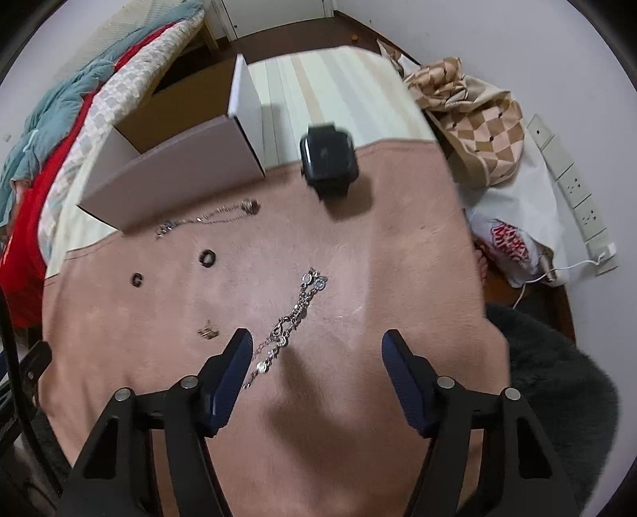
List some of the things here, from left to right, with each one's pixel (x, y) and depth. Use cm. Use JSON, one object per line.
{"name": "white cardboard box", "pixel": [200, 137], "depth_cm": 13.7}
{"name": "black ring", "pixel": [207, 258], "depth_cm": 18.2}
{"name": "small gold earring", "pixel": [207, 332], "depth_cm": 16.5}
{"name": "silver chain bracelet", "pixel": [249, 207], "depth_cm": 18.3}
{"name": "silver chain bracelet", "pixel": [312, 282], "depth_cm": 16.5}
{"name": "brown checkered bag", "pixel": [479, 123], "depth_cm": 45.1}

